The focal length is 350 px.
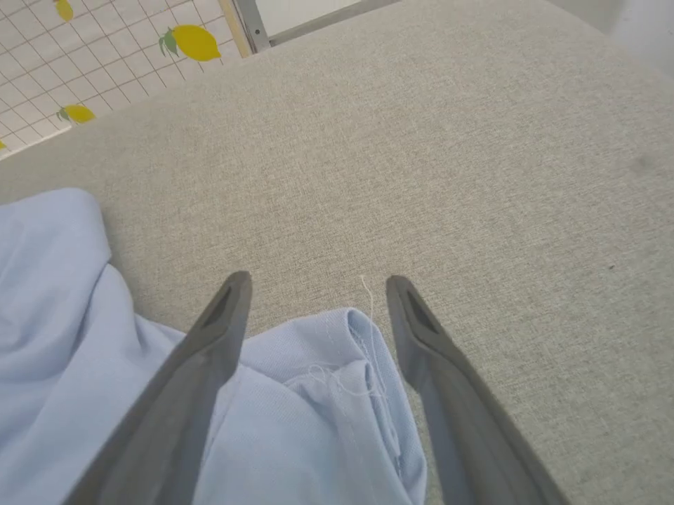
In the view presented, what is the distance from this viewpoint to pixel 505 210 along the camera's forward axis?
0.673 feet

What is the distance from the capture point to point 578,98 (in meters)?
0.246

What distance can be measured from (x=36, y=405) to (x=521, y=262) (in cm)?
25.6

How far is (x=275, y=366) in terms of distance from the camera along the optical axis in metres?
0.162

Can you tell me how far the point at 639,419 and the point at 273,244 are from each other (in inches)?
7.55

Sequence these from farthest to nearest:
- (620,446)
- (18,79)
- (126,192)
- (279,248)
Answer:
(18,79) → (126,192) → (279,248) → (620,446)

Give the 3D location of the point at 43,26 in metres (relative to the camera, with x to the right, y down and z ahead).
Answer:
(-0.574, -0.447, 0.606)

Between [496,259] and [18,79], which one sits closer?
[496,259]

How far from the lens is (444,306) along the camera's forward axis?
18.2cm

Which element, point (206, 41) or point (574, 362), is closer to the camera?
point (574, 362)

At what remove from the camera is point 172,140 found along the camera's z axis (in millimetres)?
277

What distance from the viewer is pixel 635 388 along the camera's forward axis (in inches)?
6.12

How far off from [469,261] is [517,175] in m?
0.068

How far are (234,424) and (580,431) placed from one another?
0.480 feet

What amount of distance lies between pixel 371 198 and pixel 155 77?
77.8 centimetres

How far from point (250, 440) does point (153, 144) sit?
0.251 m

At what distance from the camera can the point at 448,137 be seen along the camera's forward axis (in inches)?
9.39

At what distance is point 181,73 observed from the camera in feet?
2.474

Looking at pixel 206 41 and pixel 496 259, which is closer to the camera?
pixel 496 259

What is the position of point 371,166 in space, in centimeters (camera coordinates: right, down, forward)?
(2.3, -5.7, 23.3)

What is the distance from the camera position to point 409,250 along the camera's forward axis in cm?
19.9

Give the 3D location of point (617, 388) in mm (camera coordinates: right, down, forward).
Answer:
(122, 59, 157)

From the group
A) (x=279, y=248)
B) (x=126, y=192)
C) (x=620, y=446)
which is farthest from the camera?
(x=126, y=192)
